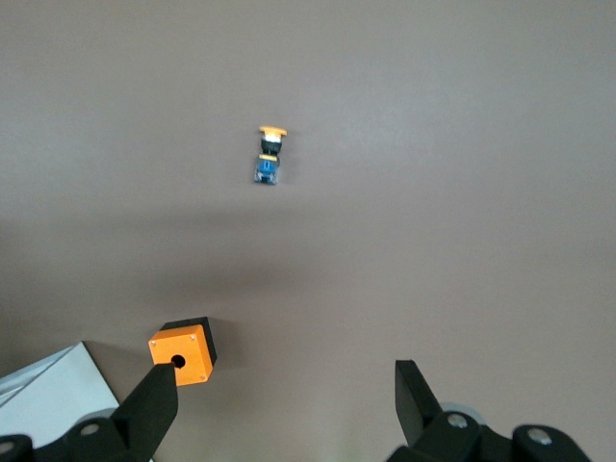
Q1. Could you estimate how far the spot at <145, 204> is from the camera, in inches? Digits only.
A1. 22.2

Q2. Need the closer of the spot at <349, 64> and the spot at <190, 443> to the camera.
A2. spot at <349, 64>

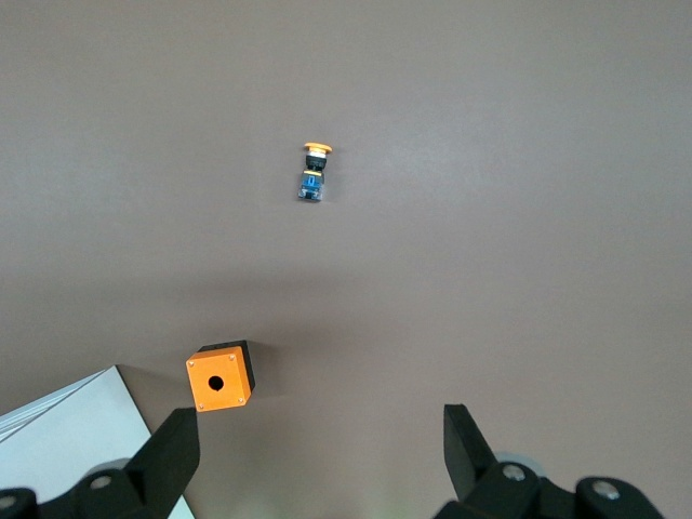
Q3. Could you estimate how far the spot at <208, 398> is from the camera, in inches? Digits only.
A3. 23.3

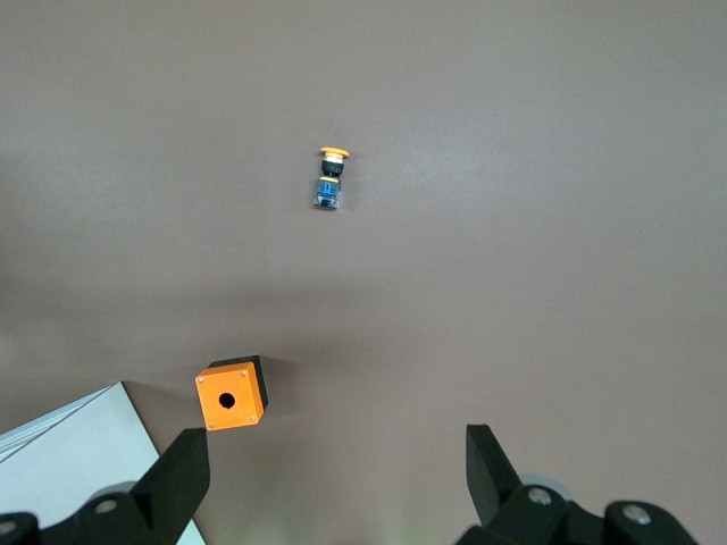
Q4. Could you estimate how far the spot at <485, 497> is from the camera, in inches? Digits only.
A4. 5.0

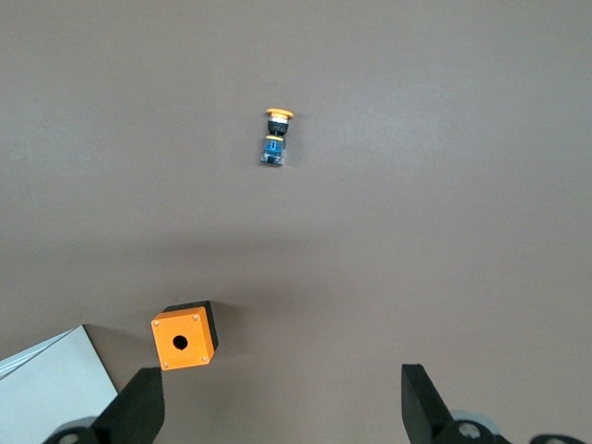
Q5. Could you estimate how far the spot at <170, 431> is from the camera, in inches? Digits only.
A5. 26.7

